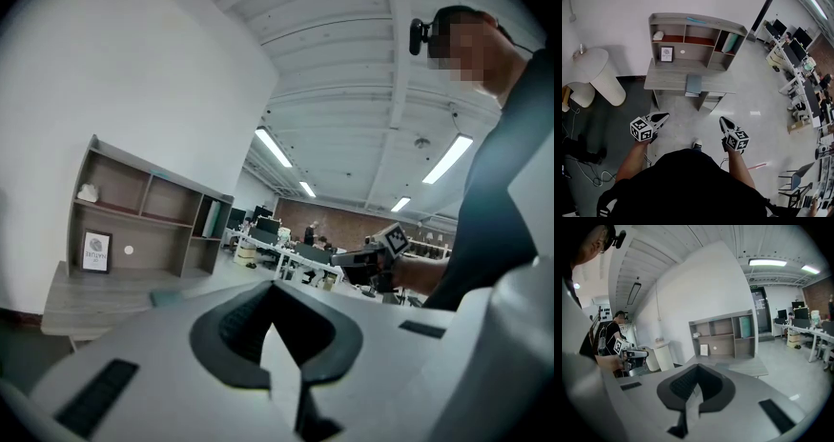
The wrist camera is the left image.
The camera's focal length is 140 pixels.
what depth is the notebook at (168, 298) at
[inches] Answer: Approximately 21.1in.
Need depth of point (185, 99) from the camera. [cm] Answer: Approximately 58.8cm.
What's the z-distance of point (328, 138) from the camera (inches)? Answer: Approximately 86.6in.
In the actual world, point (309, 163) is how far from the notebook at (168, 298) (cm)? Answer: Approximately 349.3cm.
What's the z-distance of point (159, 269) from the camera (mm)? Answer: Approximately 728mm.
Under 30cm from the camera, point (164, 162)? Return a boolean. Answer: False
